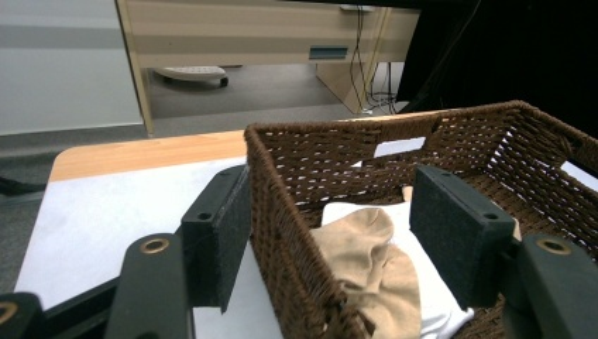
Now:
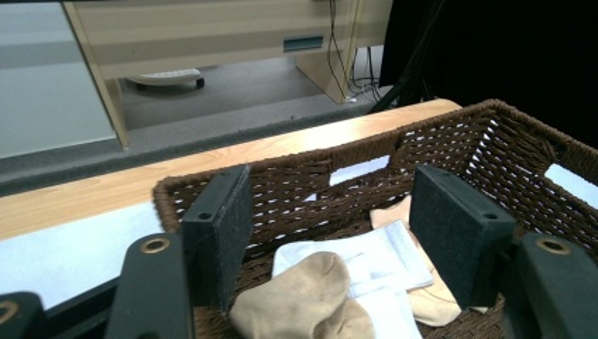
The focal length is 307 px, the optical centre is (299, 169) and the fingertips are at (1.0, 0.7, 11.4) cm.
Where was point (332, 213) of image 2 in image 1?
[372, 183]
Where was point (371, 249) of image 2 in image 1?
[405, 213]
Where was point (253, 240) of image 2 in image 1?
[304, 197]
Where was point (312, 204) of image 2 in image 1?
[357, 169]
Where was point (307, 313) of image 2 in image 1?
[363, 240]
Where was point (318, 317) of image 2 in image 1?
[372, 243]
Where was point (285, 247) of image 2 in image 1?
[332, 205]
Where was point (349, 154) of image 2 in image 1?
[394, 129]
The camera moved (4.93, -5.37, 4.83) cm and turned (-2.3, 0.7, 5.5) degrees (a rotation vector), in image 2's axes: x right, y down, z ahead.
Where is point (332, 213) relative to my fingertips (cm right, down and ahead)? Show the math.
Match in image 1: (372, 183)
Lens distortion: small
With the camera's turn undone = (372, 183) rotated by (2.3, -0.7, -5.5) degrees = (368, 164)
Disparity in y = 164 - 213 = -49 px
Pixels from centre = 164 - 169 = -5 px
Depth = (focal length * move down - pixels from centre * move ahead) / disparity = (307 * (-5.37) - (-5) * 4.83) / (-49) = (-1648.59 - (-24.15)) / (-49) = -1624.44 / (-49) = 33.2 cm
Right of the camera = (x - centre x) * depth / focal length = (332 - 299) * 33.2 / 307 = 3.6 cm
Down from the camera = (y - centre y) * depth / focal length = (213 - 169) * 33.2 / 307 = 4.8 cm
From the fingertips = (right, down, depth) - fingertips = (3.6, 4.8, 33.2) - (1.0, 0.7, 11.4) = (2.6, 4.1, 21.8) cm
Between the fingers? no
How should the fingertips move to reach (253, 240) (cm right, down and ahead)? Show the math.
Match in image 1: (304, 197)
Lens distortion: small
With the camera's turn undone = (304, 197) rotated by (2.3, -0.7, -5.5) degrees = (302, 184)
Disparity in y = 184 - 240 = -56 px
Pixels from centre = 184 - 169 = 15 px
Depth = (focal length * move down - pixels from centre * move ahead) / disparity = (307 * (-5.37) - 15 * 4.83) / (-56) = (-1648.59 - 72.45) / (-56) = -1721.04 / (-56) = 30.7 cm
Right of the camera = (x - centre x) * depth / focal length = (253 - 299) * 30.7 / 307 = -4.6 cm
Down from the camera = (y - centre y) * depth / focal length = (240 - 169) * 30.7 / 307 = 7.1 cm
From the fingertips = (right, down, depth) - fingertips = (-4.6, 7.1, 30.7) - (1.0, 0.7, 11.4) = (-5.6, 6.4, 19.3) cm
Between the fingers? no
